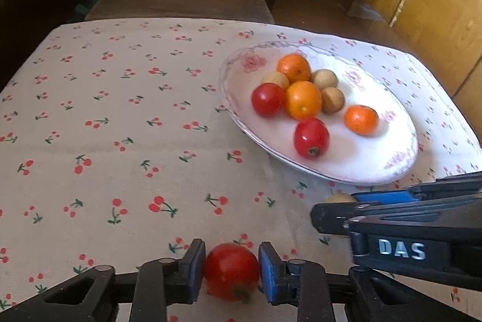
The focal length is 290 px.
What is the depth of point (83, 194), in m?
0.18
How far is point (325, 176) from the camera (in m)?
0.18
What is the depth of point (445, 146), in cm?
28.1
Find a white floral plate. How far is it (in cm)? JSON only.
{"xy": [378, 159], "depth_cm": 23.2}
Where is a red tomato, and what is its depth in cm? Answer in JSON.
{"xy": [231, 268], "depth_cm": 13.5}
